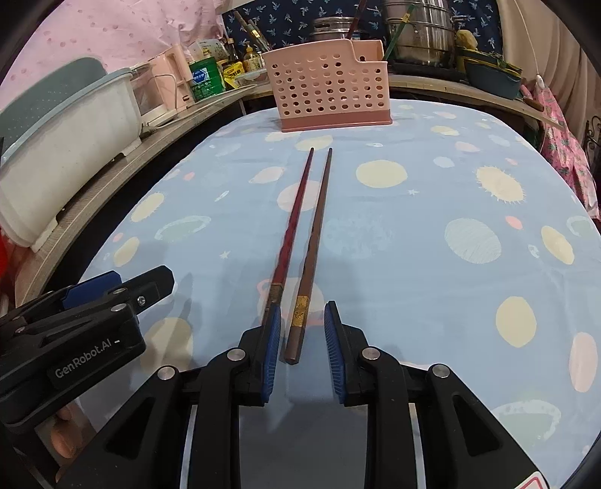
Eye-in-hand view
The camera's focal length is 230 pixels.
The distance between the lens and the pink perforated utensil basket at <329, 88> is 11.3 inches.
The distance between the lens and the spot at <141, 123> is 14.1 inches.
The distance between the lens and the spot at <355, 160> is 9.4 inches.
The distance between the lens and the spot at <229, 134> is 16.5 inches.
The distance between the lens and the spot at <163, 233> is 8.9 inches.
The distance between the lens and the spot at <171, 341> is 5.4 inches.
